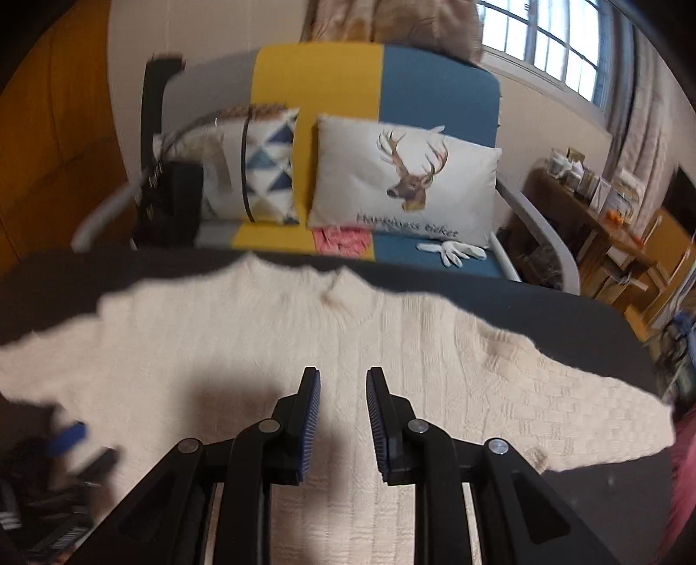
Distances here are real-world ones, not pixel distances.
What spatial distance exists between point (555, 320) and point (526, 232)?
99.3 centimetres

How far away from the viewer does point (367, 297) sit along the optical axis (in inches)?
10.96

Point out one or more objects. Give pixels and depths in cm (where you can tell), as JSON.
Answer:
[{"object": "cluttered wooden sideboard", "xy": [597, 214]}, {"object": "table", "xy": [522, 299], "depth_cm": 31.9}, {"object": "sweater", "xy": [304, 347], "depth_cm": 24.0}, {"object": "deer pillow", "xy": [404, 183], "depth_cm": 60.4}]

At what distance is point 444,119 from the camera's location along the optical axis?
598mm

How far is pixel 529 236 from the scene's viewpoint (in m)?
1.013

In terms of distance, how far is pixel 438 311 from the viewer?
26.7 cm

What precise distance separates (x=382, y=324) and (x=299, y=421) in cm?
18.8

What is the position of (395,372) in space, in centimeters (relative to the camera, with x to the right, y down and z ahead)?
(4.6, 6.0, 23.1)

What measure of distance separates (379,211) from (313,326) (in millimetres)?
487

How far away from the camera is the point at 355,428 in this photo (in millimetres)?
197

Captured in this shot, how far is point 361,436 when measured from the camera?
19.3 cm

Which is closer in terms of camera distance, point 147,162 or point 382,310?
point 382,310

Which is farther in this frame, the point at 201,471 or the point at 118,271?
the point at 118,271

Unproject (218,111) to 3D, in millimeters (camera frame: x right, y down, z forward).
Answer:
(-377, -583, 591)

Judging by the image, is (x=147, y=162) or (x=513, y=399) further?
(x=147, y=162)

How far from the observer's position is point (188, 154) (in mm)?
589

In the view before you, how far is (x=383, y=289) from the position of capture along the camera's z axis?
304 mm

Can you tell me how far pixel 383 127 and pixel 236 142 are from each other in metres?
0.385
